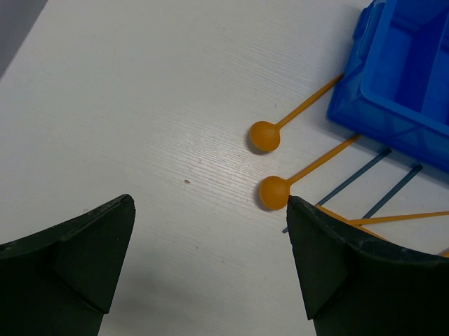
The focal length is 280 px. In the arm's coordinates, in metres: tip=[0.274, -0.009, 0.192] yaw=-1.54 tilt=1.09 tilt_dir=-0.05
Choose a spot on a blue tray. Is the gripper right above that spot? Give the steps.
Blue tray: at (372, 98)
Spot straight below the gripper: (190, 214)
Error right in the image ≈ 0.184 m
Error up in the image ≈ 0.120 m
Image right, in the arm's axes = (cos(yaw), sin(yaw)) = (cos(-1.54), sin(-1.54)) = (0.031, -1.000)
Image up, in the arm's axes = (-sin(yaw), cos(yaw)) = (1.000, 0.031)
Move = error right × image right + error up × image up = 0.184 × (0.031, -1.000) + 0.120 × (1.000, 0.031) = (0.126, -0.180) m
Goal = tip + move = (0.274, -0.009) + (0.126, -0.180) = (0.400, -0.189) m
Distance to move = √(0.126² + (-0.180)²) = 0.220 m
Lined up (within 0.02 m)? 0.220 ≥ 0.02, so no
